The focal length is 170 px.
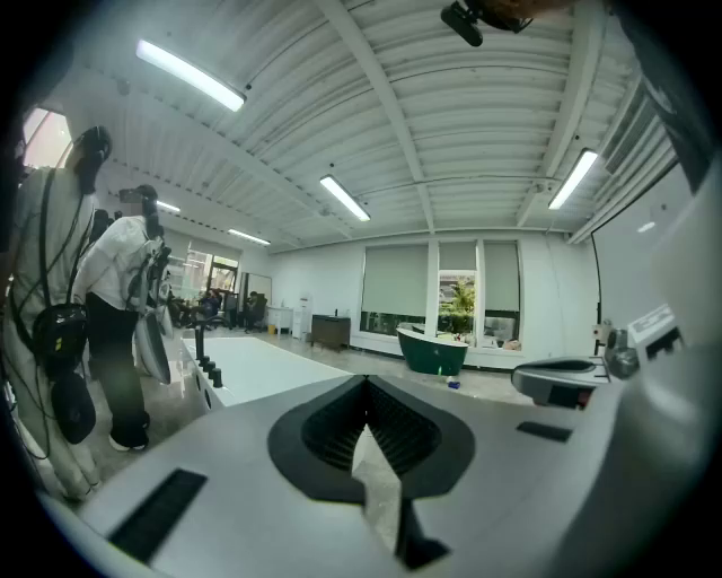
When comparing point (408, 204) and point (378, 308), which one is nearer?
point (408, 204)

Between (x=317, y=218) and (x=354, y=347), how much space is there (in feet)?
9.957

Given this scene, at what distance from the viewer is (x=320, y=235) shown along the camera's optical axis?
14.451 feet

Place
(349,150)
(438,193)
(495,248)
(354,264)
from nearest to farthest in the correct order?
1. (349,150)
2. (438,193)
3. (495,248)
4. (354,264)

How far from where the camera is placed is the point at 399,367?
2.829 m

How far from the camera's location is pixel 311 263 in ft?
15.020

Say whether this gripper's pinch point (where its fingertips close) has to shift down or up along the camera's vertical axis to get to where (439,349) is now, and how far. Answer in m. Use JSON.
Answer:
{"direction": "down", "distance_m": 0.891}

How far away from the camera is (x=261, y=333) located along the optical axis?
13.031 feet

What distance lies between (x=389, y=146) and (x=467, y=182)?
1.244 m

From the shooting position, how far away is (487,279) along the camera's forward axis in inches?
115.81

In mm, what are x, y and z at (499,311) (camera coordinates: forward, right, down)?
(2806, 2658, 431)

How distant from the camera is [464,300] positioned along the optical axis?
124.06 inches

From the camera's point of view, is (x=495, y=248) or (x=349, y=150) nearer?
(x=349, y=150)

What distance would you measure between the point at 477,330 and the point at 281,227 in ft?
16.585

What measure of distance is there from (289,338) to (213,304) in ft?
7.568

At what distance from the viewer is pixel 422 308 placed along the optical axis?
3.490 meters

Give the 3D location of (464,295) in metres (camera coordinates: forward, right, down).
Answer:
(3.159, 2.045, 0.126)

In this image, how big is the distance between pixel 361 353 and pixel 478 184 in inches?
146.09

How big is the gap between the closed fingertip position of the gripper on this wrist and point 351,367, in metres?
2.874

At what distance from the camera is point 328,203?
295.4 cm

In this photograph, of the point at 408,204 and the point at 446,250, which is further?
the point at 446,250

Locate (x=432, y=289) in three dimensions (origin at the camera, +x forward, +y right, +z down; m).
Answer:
(3.377, 1.435, 0.012)

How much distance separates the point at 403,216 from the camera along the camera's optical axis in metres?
3.177

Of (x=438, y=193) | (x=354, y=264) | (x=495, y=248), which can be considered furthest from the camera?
(x=354, y=264)

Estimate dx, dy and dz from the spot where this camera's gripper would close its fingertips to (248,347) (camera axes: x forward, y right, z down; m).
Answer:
(1.188, -1.017, 0.460)

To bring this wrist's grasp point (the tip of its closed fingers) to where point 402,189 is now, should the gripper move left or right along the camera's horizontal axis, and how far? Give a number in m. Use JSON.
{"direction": "right", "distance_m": 0.598}

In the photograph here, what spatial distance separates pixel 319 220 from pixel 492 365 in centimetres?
457.9
